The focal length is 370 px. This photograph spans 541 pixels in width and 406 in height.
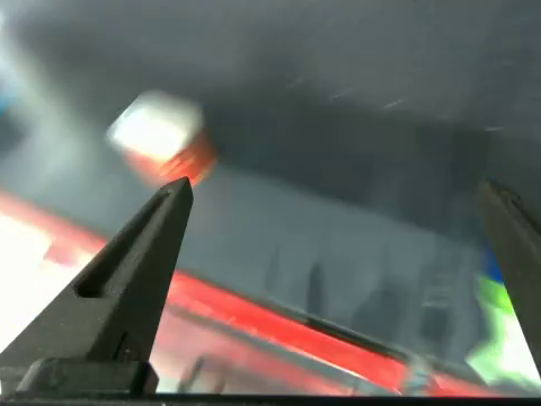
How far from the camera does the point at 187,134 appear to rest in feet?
1.303

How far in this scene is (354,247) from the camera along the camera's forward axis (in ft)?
1.243

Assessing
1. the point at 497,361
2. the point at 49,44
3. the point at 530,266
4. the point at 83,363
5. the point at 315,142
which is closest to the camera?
the point at 83,363

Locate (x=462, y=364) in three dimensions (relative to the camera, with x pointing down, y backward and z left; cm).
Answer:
(14.0, -30.3, -16.5)

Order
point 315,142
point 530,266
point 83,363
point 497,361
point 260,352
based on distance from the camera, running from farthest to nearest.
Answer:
point 315,142 > point 260,352 > point 497,361 > point 530,266 > point 83,363

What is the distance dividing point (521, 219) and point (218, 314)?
0.337m

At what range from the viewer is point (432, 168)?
41.0 centimetres

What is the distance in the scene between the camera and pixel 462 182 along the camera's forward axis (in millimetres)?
394

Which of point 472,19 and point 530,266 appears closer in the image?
point 530,266

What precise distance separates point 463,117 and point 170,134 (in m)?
0.342

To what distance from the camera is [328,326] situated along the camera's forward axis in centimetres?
34.3

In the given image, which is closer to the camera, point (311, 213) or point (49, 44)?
point (311, 213)

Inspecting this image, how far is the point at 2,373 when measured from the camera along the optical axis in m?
0.066

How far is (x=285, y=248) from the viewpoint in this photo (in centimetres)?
39.3

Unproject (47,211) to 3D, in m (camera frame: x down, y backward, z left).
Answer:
(0.010, -0.476, 0.270)

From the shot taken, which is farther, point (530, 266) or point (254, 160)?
point (254, 160)

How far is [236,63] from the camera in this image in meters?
0.545

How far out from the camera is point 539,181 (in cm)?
37.5

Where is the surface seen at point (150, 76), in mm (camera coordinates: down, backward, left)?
(-197, -590, 184)

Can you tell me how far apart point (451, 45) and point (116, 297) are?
0.410 m

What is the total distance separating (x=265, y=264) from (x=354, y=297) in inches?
3.82

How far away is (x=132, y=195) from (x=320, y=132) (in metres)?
0.245

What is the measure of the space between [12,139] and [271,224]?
41.5cm
